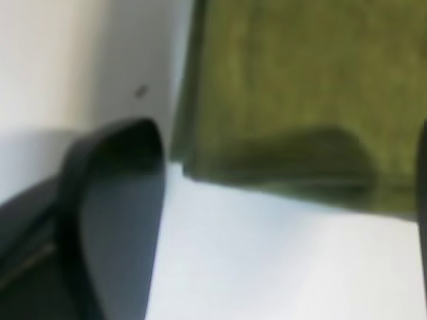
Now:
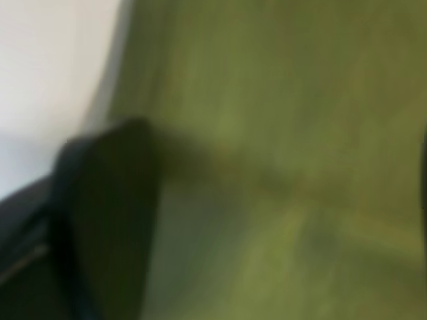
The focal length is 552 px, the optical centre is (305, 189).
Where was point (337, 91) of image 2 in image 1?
out of view
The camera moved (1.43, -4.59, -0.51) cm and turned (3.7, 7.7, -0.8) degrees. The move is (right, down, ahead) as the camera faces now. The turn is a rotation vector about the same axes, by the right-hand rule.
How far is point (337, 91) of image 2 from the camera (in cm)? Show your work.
Same point in image 1: out of view, so can't triangulate
Depth by eye ≈ 16.6 cm
